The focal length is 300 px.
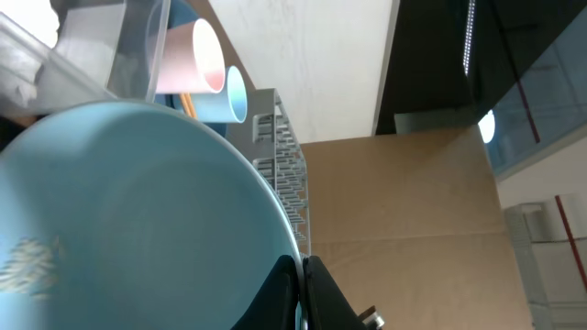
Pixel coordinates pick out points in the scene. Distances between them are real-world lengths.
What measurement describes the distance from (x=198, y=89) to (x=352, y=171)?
91.8 centimetres

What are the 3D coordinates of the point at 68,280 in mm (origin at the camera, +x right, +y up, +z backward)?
(-98, -50, -127)

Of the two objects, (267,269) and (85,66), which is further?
(85,66)

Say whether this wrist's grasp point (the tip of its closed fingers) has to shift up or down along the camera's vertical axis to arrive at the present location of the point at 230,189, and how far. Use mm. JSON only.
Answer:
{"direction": "up", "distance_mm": 24}

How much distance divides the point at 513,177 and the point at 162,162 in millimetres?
2775

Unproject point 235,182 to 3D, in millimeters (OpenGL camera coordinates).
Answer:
(-24, -7, -121)

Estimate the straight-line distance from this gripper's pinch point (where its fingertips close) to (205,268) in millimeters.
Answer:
58

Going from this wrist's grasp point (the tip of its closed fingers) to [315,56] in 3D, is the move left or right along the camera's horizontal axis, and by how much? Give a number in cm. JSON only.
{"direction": "right", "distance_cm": 4.9}

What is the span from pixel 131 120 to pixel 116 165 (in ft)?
0.094

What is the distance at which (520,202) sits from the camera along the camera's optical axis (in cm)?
274.1

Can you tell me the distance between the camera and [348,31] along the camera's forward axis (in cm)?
66.6

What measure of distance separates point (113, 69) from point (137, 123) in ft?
0.433

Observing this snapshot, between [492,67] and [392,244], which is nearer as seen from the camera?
[492,67]

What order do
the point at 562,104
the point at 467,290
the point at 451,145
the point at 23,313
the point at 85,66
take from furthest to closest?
the point at 562,104 → the point at 451,145 → the point at 467,290 → the point at 85,66 → the point at 23,313

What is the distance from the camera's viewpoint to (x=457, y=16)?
0.651 m

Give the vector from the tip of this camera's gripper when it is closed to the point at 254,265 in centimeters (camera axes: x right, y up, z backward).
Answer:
(-1.6, -0.8, -3.0)

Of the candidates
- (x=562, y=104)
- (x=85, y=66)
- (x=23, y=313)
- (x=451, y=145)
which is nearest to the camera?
(x=23, y=313)

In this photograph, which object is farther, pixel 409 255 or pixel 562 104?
pixel 562 104

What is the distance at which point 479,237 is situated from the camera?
1022 millimetres

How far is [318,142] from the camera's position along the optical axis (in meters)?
1.231

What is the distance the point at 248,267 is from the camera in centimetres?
12.7

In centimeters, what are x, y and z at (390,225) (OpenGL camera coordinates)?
(34.6, -22.2, -108.8)

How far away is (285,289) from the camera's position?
7.1cm

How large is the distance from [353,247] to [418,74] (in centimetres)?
62.8

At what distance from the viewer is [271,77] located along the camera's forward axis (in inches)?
31.70

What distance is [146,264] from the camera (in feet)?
0.456

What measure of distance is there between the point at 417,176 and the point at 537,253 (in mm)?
2583
